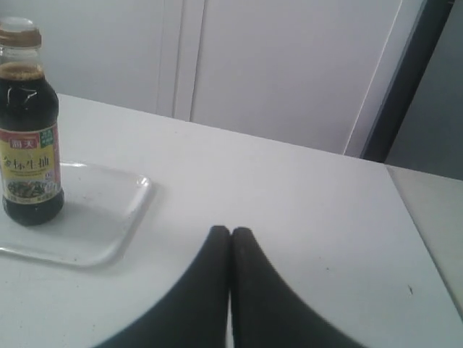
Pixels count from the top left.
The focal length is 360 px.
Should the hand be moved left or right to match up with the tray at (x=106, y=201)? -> left
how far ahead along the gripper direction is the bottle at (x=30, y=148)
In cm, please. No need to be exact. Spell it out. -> twenty-seven centimetres
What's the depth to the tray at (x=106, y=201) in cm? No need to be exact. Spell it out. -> fifty centimetres
